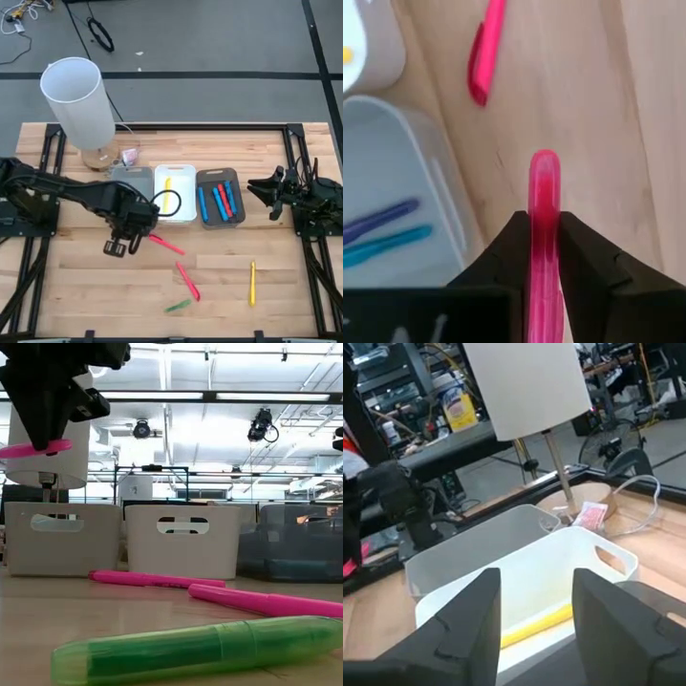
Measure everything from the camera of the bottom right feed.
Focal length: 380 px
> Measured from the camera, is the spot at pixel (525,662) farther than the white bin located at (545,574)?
no
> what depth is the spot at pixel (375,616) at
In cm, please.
It's 59.3 cm away.
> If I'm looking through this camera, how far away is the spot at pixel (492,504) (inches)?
Somewhere near 33.0 in.
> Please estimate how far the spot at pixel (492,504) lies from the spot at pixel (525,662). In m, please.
Roughly 0.577 m.
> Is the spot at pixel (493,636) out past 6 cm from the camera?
yes
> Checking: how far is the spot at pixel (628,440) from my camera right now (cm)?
Depth: 350.4 cm.
